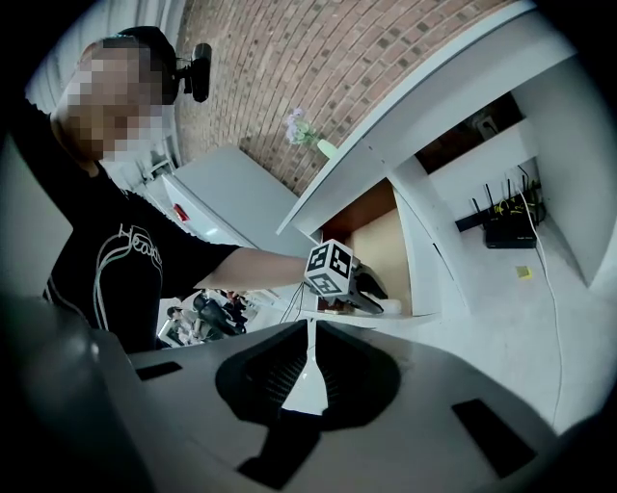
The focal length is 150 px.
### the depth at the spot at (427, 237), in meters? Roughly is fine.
It's about 0.26 meters away.

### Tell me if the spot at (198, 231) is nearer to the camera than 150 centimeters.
Yes

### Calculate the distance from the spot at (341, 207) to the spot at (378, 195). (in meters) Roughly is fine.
My estimate is 0.11 meters.

